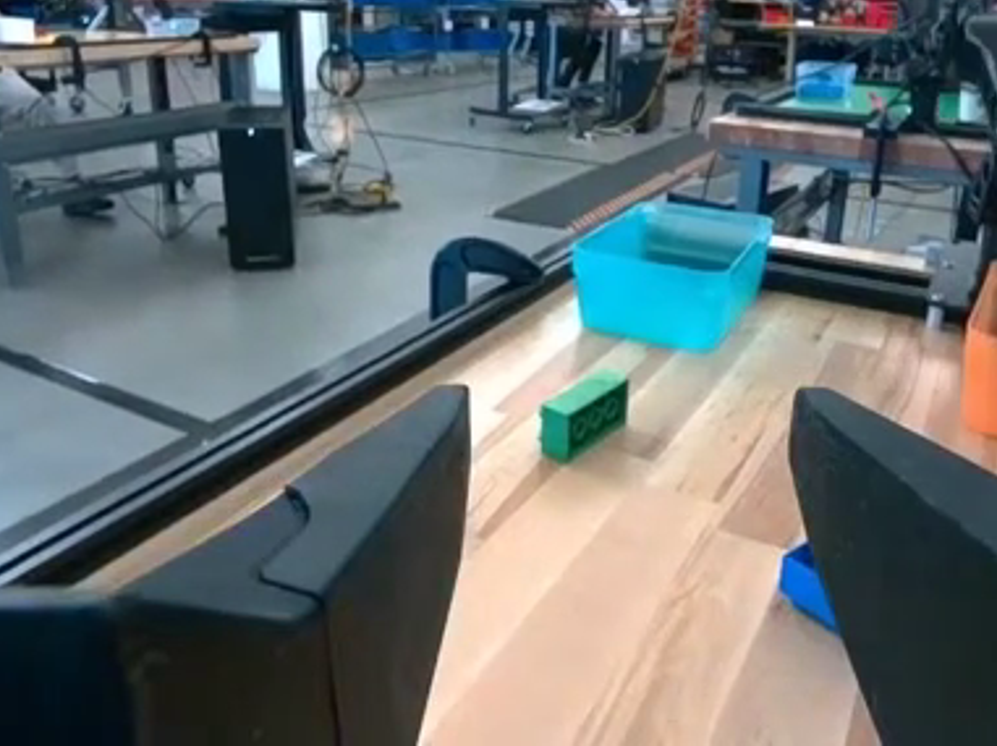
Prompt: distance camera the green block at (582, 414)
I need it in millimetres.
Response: 494 mm

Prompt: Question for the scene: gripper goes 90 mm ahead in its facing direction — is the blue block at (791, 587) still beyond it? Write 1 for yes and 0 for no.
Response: 1

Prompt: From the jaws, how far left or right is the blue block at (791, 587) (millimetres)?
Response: right by 87 mm

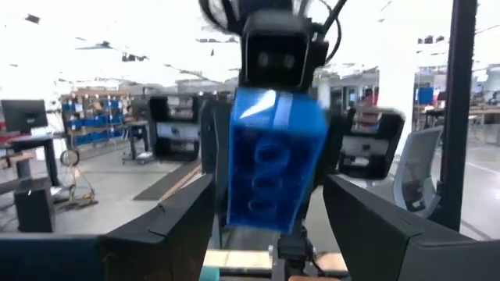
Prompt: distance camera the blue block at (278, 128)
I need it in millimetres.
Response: 92 mm

